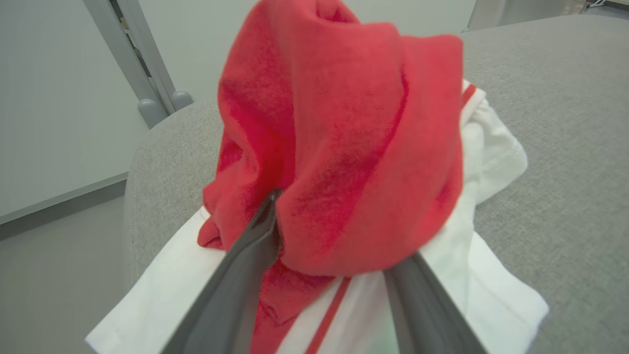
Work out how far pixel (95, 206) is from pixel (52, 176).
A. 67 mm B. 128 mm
B
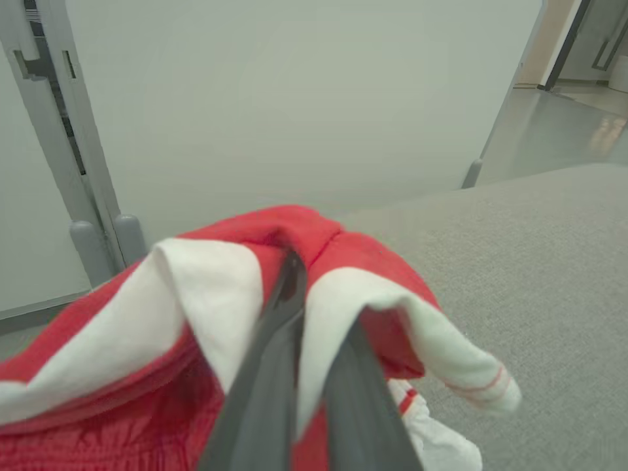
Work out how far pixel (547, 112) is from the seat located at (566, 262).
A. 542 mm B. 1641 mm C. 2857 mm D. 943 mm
C
